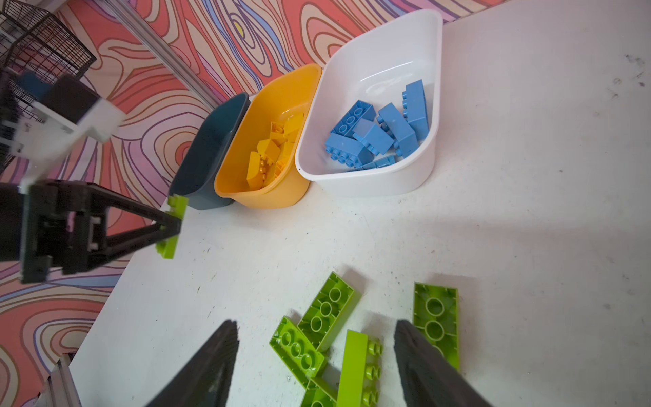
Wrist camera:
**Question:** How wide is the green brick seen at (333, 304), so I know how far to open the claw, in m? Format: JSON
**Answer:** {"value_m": 0.037}

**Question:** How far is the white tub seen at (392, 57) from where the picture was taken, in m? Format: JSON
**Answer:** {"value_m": 0.351}

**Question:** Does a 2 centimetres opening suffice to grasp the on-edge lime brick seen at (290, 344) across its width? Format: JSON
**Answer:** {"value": false}

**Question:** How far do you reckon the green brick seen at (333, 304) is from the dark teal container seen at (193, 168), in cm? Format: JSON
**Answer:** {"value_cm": 43.9}

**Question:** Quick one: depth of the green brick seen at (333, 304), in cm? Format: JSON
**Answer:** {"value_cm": 22.8}

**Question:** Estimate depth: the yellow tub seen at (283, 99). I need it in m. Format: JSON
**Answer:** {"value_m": 0.463}

